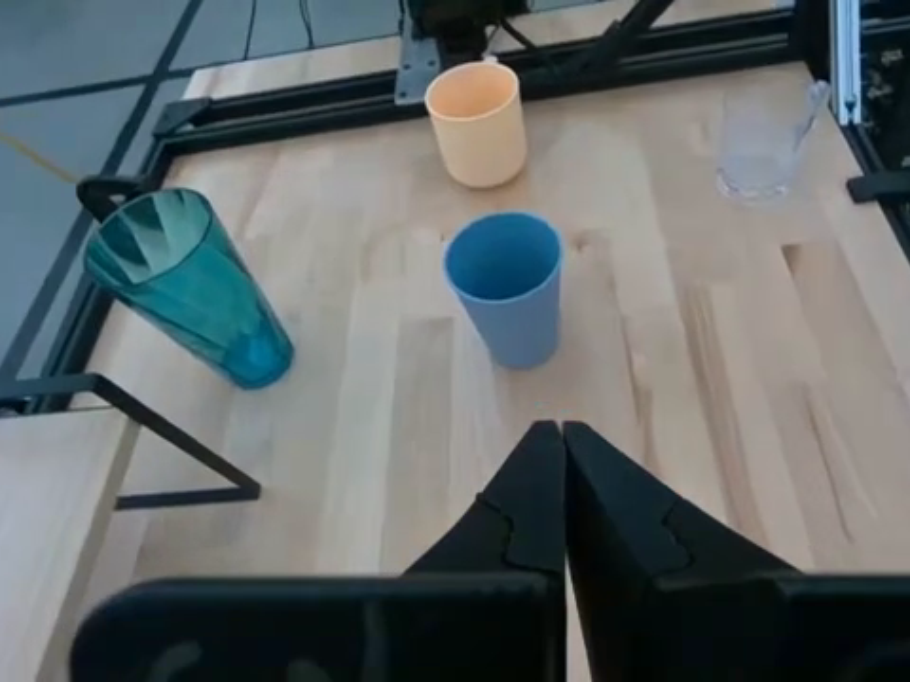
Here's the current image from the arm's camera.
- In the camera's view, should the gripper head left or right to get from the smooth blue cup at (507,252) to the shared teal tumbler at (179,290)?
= left
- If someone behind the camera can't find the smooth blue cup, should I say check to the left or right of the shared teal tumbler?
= right
